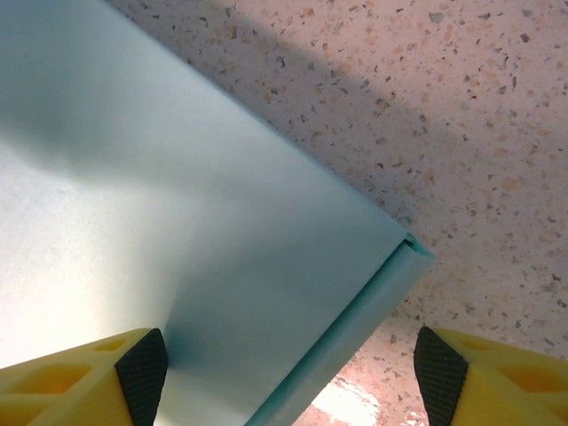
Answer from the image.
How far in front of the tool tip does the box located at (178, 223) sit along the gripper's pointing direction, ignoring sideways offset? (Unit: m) 0.013
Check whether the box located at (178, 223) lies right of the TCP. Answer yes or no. no
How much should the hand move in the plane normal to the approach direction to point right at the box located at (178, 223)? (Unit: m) 0.029 to the left, 0.030 up
